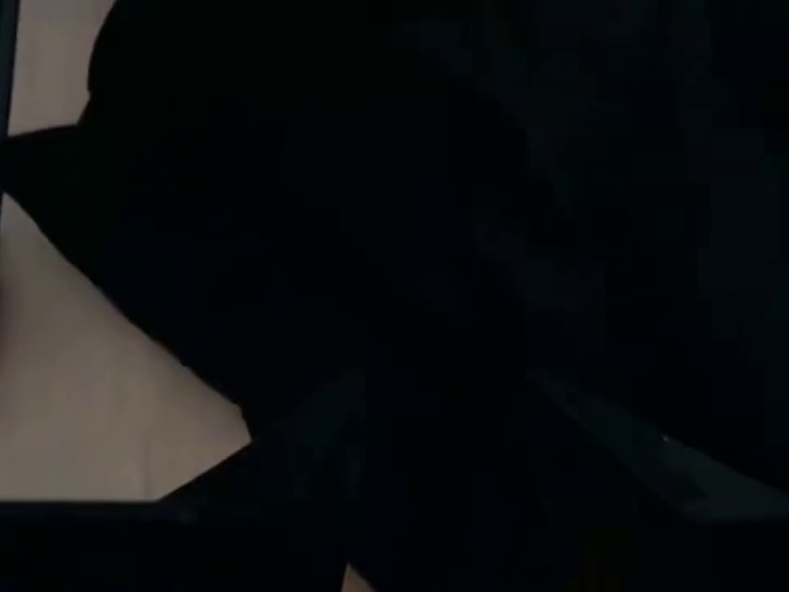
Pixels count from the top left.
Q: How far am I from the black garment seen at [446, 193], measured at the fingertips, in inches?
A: Roughly 4.0 in.
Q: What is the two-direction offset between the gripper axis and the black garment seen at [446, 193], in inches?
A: Right by 0.3 in, up by 0.9 in.
